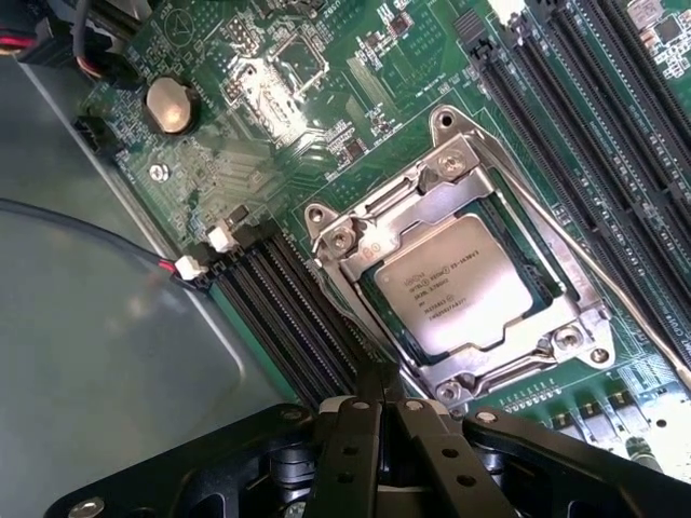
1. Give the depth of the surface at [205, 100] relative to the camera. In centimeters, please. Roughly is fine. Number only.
16
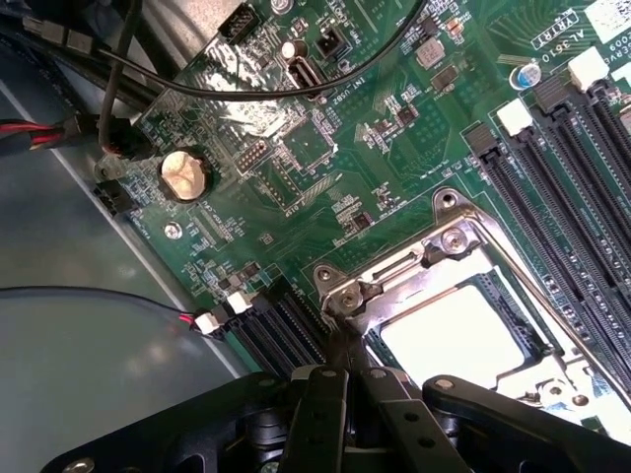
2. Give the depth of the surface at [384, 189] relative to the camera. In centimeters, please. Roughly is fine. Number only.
14
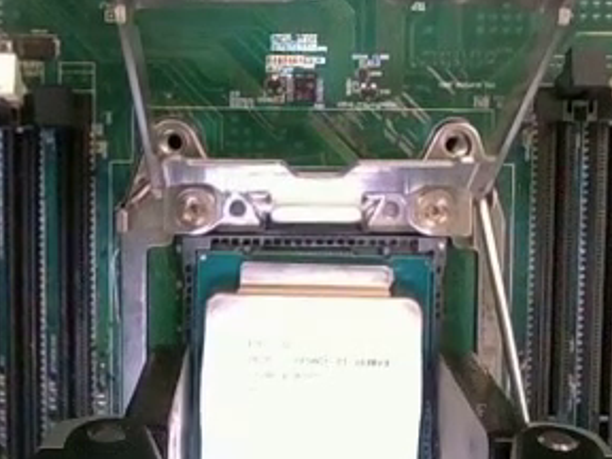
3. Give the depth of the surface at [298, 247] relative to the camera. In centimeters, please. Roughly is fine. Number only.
16
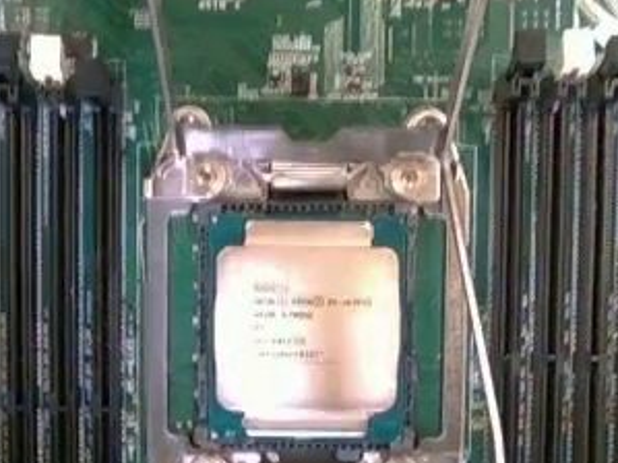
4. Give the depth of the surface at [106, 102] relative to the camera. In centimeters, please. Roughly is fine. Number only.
19
